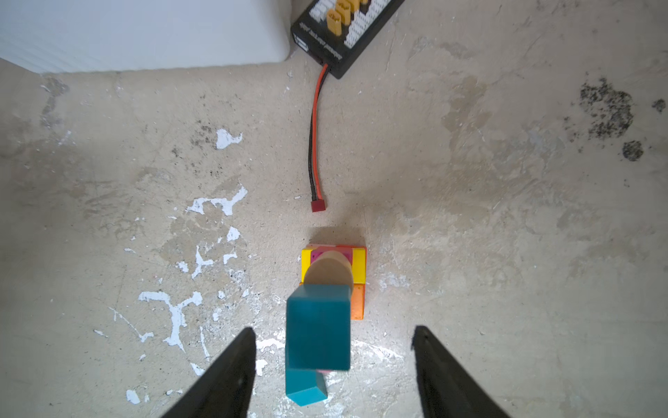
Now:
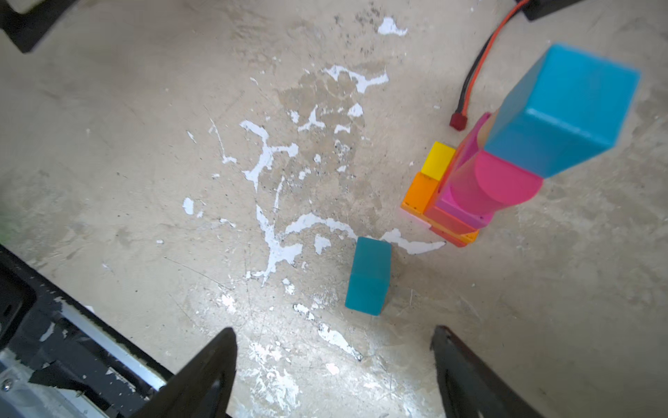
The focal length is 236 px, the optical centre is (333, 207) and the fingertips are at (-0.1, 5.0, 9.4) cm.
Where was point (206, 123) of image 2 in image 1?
[107, 313]
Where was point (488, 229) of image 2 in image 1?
[378, 283]
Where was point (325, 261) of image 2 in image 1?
[269, 378]
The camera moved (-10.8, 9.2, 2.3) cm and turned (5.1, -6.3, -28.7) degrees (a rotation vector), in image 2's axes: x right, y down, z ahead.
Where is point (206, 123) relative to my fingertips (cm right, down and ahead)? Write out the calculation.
Match in image 1: (107, 313)
Lens distortion: small, but non-square pixels can throw off triangulation
Estimated depth ≈ 25.6 cm
Right of the camera ≈ -13.8 cm
Down from the camera ≈ -8.6 cm
Offset = (right, down, depth) − fingertips = (-13.8, -8.6, 25.6) − (-0.1, 5.0, 9.4) = (-13.7, -13.6, 16.2) cm
Between the fingers? no
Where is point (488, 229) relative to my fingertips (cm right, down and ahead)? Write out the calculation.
Match in image 1: (378, 283)
Lens distortion: small
With the camera's turn undone = (378, 283) rotated by (-5.1, 6.3, 28.7) degrees = (356, 327)
Shift in x = 356 − 488 = -132 px
Pixels from centre = 356 − 333 = 23 px
Depth = (focal length × move right − pixels from centre × move ahead) / shift = (236 × (-10.8) − 23 × 2.3) / (-132) = (-2548.8 − 52.9) / (-132) = -2601.7 / (-132) = 19.7 cm
Right of the camera = (x − centre x) × depth / focal length = (488 − 333) × 19.7 / 236 = 12.9 cm
Down from the camera = (y − centre y) × depth / focal length = (229 − 207) × 19.7 / 236 = 1.8 cm
Offset = (right, down, depth) − fingertips = (12.9, 1.8, 19.7) − (-0.1, 5.0, 9.4) = (13.0, -3.2, 10.3) cm
Between the fingers? no
